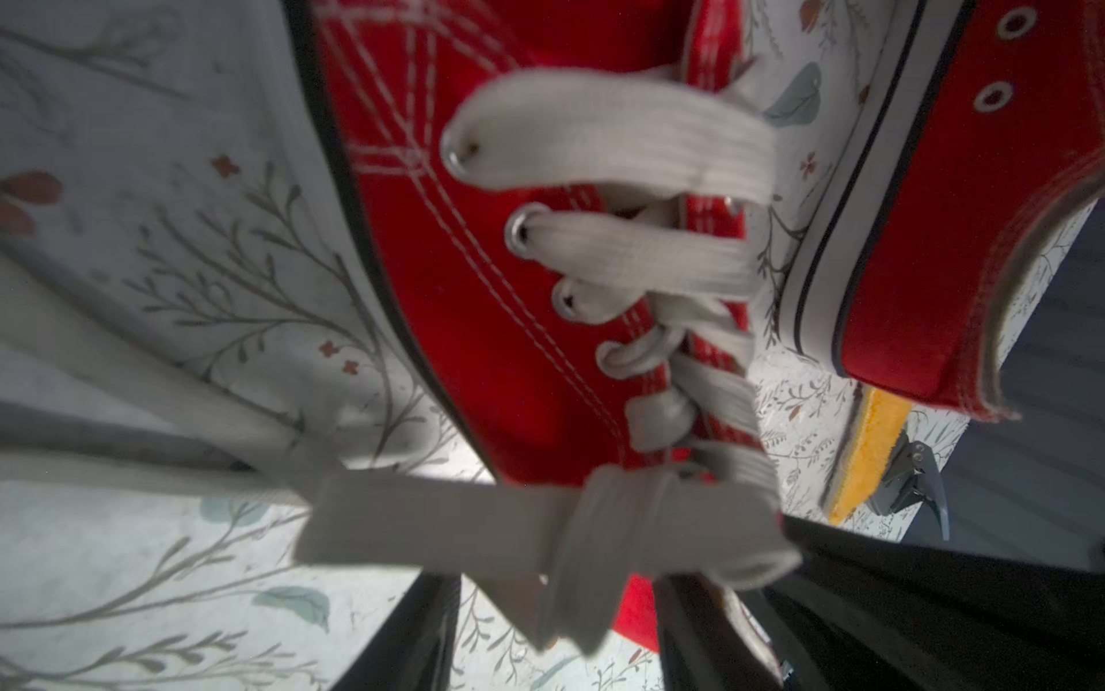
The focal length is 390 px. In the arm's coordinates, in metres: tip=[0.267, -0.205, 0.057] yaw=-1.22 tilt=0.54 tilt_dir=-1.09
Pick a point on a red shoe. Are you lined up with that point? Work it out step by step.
Red shoe: pixel (972, 159)
Where the gripper would land: (487, 463)
Error right in the image ≈ 0.159 m
Error up in the image ≈ 0.086 m
Image right, in the arm's axes = (cos(yaw), sin(yaw)) = (cos(-1.22), sin(-1.22)) = (0.344, -0.939)
Image up, in the arm's axes = (-sin(yaw), cos(yaw)) = (0.939, 0.344)
Move = error right × image right + error up × image up = 0.159 × (0.344, -0.939) + 0.086 × (0.939, 0.344) = (0.135, -0.120) m
Goal = tip + move = (0.267, -0.205) + (0.135, -0.120) = (0.402, -0.325) m
Distance to move = √(0.135² + (-0.120)²) = 0.181 m
Lined up (within 0.02 m)? 0.181 ≥ 0.02, so no
